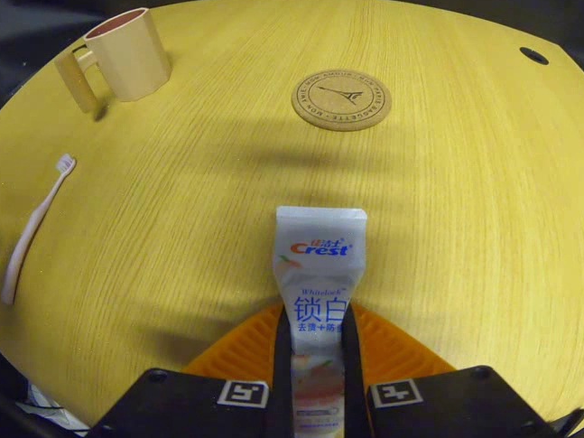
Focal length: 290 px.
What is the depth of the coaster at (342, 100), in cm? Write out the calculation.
Physical size ≈ 9.1 cm
Edge pixels: (292, 100), (391, 100)
Size in the image = 391 - 292 = 99 px
Depth = focal length × physical size / size in the image = 290 × 9.1 / 99 = 26.7 cm
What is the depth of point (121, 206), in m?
0.196
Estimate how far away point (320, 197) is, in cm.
19.4
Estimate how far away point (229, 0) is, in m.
0.474
